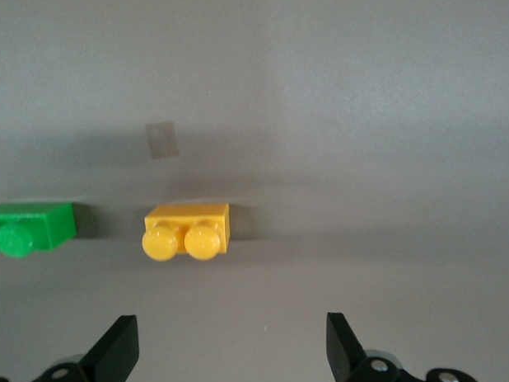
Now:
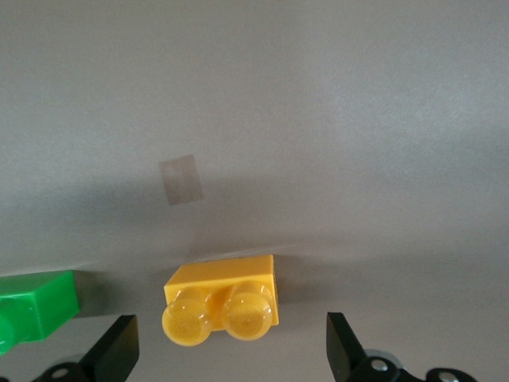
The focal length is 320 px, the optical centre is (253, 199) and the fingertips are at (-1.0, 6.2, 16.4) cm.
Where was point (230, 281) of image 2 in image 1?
[193, 218]
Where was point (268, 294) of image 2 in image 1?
[220, 230]
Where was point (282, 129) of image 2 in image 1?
[243, 108]
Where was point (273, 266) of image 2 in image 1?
[227, 211]
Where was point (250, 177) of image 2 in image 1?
[216, 143]
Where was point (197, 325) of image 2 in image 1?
[167, 247]
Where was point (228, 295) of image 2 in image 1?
[190, 227]
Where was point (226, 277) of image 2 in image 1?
[190, 215]
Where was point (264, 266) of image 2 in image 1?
[221, 211]
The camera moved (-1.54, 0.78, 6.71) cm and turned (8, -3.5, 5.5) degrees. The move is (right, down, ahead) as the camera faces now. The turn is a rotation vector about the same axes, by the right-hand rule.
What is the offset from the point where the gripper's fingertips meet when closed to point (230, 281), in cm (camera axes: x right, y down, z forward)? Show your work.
In image 1: (193, 218)
Lens distortion: small
With the camera's turn undone = (193, 218) rotated by (-8, 3.5, -5.5) degrees = (216, 268)
Disparity in x = 216 − 230 = -14 px
Pixels from centre = 216 − 253 = -37 px
Depth = (focal length × move right − pixels from centre × move ahead) / disparity = (320 × (-1.54) − (-37) × 6.71) / (-14) = (-492.8 − (-248.27)) / (-14) = -244.53 / (-14) = 17.5 cm
Right of the camera = (x − centre x) × depth / focal length = (230 − 253) × 17.5 / 320 = -1.3 cm
Down from the camera = (y − centre y) × depth / focal length = (281 − 199) × 17.5 / 320 = 4.5 cm
Offset = (right, down, depth) − fingertips = (-1.3, 4.5, 17.5) − (-1.0, 6.2, 16.4) = (-0.3, -1.7, 1.1) cm
Between the fingers? maybe
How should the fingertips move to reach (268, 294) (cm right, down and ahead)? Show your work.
In image 1: (220, 230)
Lens distortion: small
With the camera's turn undone = (220, 230) rotated by (-8, 3.5, -5.5) degrees = (244, 278)
Disparity in x = 244 − 268 = -24 px
Pixels from centre = 244 − 253 = -9 px
Depth = (focal length × move right − pixels from centre × move ahead) / disparity = (320 × (-1.54) − (-9) × 6.71) / (-24) = (-492.8 − (-60.39)) / (-24) = -432.41 / (-24) = 18.0 cm
Right of the camera = (x − centre x) × depth / focal length = (268 − 253) × 18.0 / 320 = 0.8 cm
Down from the camera = (y − centre y) × depth / focal length = (294 − 199) × 18.0 / 320 = 5.3 cm
Offset = (right, down, depth) − fingertips = (0.8, 5.3, 18.0) − (-1.0, 6.2, 16.4) = (1.8, -0.9, 1.6) cm
Between the fingers? no
